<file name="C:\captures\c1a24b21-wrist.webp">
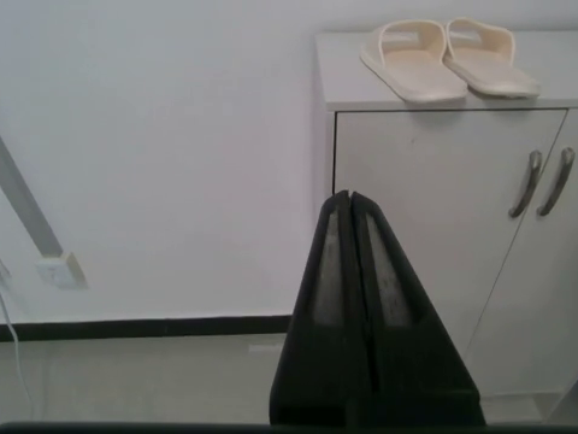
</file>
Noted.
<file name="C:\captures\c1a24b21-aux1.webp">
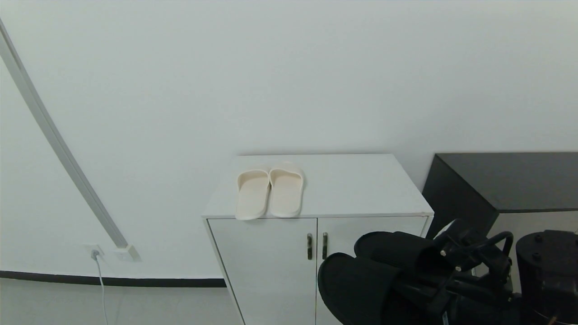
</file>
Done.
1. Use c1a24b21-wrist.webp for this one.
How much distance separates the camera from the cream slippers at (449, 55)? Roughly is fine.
17 inches
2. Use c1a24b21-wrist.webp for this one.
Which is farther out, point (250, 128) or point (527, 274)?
point (250, 128)
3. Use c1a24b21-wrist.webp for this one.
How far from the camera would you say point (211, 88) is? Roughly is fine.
26 inches
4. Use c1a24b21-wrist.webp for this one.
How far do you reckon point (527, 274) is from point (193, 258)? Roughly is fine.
26 inches
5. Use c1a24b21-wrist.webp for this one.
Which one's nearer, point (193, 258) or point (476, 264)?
point (476, 264)
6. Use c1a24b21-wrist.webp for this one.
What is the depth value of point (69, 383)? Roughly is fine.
39 inches
